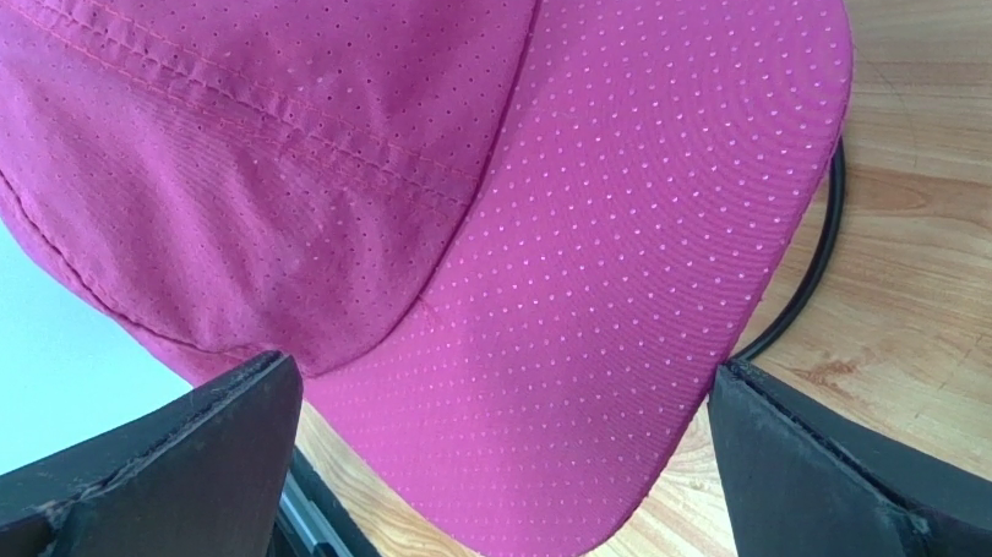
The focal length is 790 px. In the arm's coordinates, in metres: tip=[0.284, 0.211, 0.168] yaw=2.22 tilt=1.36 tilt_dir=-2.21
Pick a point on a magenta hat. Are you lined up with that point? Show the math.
Magenta hat: at (403, 93)
Spot straight below the gripper: (585, 387)
Error right in the image ≈ -0.018 m
Error up in the image ≈ 0.065 m
Image right, in the arm's axes = (cos(yaw), sin(yaw)) = (cos(2.22), sin(2.22)) = (-0.605, 0.797)
Image up, in the arm's axes = (-sin(yaw), cos(yaw)) = (-0.797, -0.605)
Move = error right × image right + error up × image up = -0.018 × (-0.605, 0.797) + 0.065 × (-0.797, -0.605) = (-0.041, -0.054) m
Goal = tip + move = (0.284, 0.211) + (-0.041, -0.054) = (0.243, 0.157) m
Length of the move = √((-0.041)² + (-0.054)²) = 0.068 m
Lined up (within 0.02 m)? 0.068 ≥ 0.02, so no
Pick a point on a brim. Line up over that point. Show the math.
Brim: at (517, 405)
Spot straight below the gripper: (585, 387)
Error right in the image ≈ -0.017 m
Error up in the image ≈ -0.002 m
Image right, in the arm's axes = (cos(yaw), sin(yaw)) = (cos(2.22), sin(2.22)) = (-0.605, 0.797)
Image up, in the arm's axes = (-sin(yaw), cos(yaw)) = (-0.797, -0.605)
Move = error right × image right + error up × image up = -0.017 × (-0.605, 0.797) + (-0.002) × (-0.797, -0.605) = (0.012, -0.012) m
Goal = tip + move = (0.284, 0.211) + (0.012, -0.012) = (0.296, 0.199) m
Length of the move = √(0.012² + (-0.012)²) = 0.017 m
Lined up already (within 0.02 m)? 0.017 < 0.02, so yes
